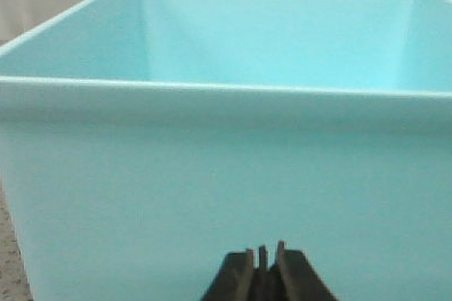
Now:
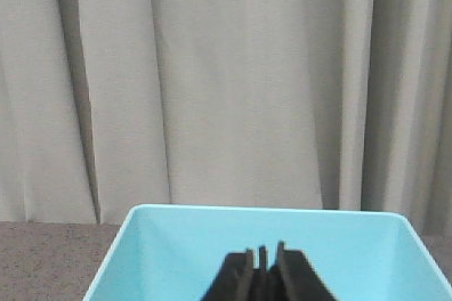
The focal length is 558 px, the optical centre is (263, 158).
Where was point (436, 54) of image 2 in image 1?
out of view
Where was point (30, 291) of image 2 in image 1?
hidden
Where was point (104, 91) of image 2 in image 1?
out of view
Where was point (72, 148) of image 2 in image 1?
out of view
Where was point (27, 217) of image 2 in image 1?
hidden
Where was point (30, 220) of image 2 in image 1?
hidden
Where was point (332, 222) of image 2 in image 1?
out of view
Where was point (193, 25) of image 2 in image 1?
out of view
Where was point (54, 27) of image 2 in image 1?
out of view
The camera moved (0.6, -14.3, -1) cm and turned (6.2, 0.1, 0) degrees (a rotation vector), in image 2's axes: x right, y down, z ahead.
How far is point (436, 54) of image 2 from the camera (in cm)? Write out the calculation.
Match in image 1: out of view, so can't triangulate
Depth by eye ≈ 65.5 cm
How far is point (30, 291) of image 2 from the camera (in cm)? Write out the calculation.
Match in image 1: hidden, so can't triangulate
Depth by eye ≈ 54.1 cm
